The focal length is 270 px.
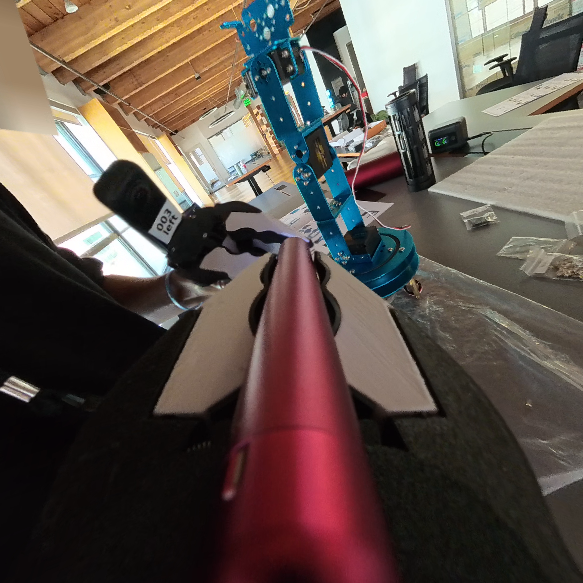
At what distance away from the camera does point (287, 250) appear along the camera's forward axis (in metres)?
0.13

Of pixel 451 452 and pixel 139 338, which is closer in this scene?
pixel 451 452

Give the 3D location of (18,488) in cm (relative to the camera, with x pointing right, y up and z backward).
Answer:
(-16.7, -12.1, -17.5)

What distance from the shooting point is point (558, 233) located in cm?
30.5

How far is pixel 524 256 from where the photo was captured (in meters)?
0.30

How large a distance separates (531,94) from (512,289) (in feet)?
6.86

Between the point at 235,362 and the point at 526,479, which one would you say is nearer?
the point at 526,479

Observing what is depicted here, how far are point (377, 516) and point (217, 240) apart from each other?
264 millimetres

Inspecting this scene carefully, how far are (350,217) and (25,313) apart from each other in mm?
332

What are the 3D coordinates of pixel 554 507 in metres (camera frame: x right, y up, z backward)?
(0.157, -0.128, -0.161)

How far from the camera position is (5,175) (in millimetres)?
2043

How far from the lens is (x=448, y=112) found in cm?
210.6

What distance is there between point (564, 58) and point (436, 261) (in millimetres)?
2509

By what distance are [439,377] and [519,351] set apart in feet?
0.76

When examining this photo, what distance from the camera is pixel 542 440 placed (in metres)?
0.18

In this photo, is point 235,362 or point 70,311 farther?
point 70,311

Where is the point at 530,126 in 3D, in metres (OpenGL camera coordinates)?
(0.502, 0.347, -0.538)

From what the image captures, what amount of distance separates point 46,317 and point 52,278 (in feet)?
0.12

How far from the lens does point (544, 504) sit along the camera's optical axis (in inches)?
1.91

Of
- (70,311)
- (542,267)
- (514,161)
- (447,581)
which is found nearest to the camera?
(447,581)

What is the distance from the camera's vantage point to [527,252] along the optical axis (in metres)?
0.31

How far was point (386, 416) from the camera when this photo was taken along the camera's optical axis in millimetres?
63

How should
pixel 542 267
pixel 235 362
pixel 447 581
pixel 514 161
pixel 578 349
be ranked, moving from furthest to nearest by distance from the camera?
pixel 514 161 > pixel 542 267 > pixel 578 349 > pixel 235 362 > pixel 447 581
